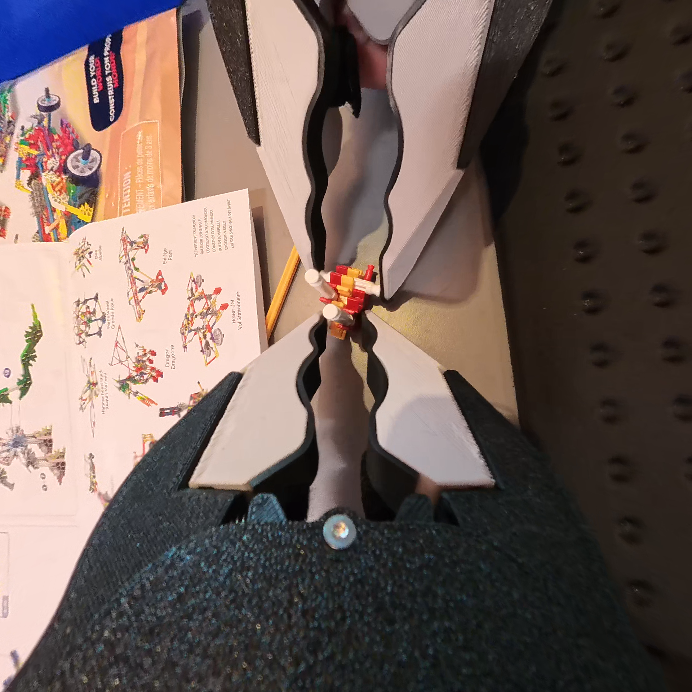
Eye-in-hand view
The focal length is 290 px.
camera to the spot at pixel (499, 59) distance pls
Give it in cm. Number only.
7.8
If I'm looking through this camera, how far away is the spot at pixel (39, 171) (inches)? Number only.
8.6
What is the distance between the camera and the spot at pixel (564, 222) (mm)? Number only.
123
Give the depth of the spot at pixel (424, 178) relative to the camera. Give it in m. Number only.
0.101
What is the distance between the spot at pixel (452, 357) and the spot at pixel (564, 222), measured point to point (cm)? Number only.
7.4
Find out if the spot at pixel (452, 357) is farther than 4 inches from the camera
yes
